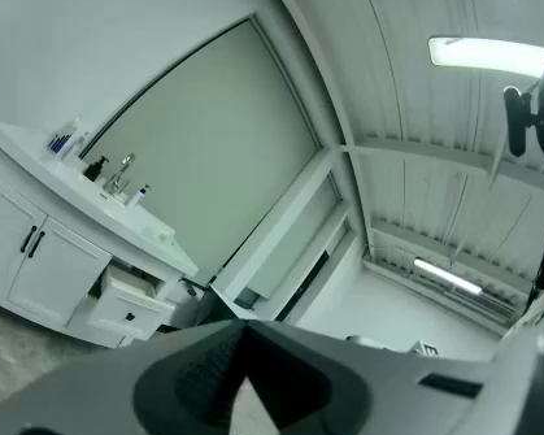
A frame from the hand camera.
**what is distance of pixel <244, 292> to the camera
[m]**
2.41

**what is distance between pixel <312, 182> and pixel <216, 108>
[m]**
1.23

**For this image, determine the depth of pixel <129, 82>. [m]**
0.78

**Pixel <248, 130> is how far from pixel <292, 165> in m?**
0.68

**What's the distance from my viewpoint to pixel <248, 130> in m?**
1.61

